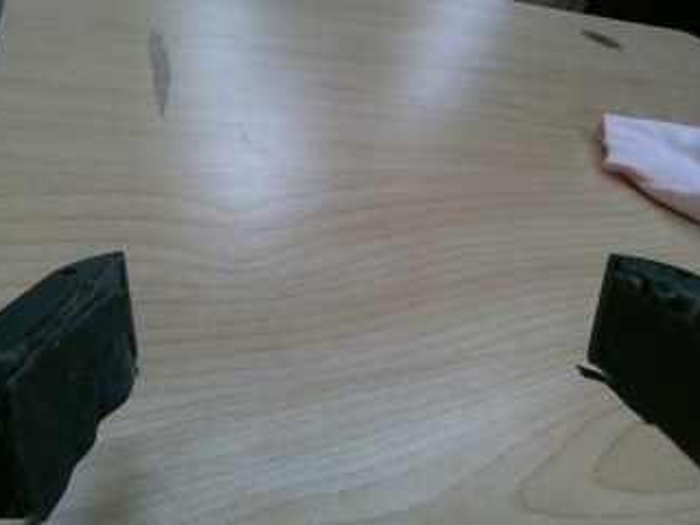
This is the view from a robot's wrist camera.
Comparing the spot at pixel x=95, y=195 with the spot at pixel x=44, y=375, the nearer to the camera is the spot at pixel x=44, y=375.
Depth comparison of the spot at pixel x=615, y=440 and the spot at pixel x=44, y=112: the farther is the spot at pixel x=44, y=112.
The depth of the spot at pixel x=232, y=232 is 16.6 cm.
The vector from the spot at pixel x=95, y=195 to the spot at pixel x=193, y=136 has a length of 5.5 cm.
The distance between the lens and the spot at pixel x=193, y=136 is 19.9 cm.
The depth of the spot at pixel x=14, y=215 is 14.2 cm.
